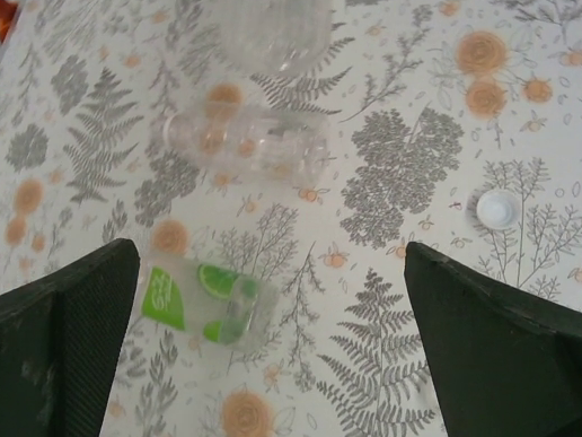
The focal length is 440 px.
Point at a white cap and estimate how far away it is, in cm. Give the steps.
Pixel: (499, 207)
Endpoints: (498, 190), (498, 229)
Span in the image = 229 - 190 = 39 px
True span: about 3.0 cm
Depth = focal length * true span / span in the image = 440 * 3.0 / 39 = 33.8 cm
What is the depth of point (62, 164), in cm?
49.3
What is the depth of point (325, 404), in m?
0.35
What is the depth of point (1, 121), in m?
0.54
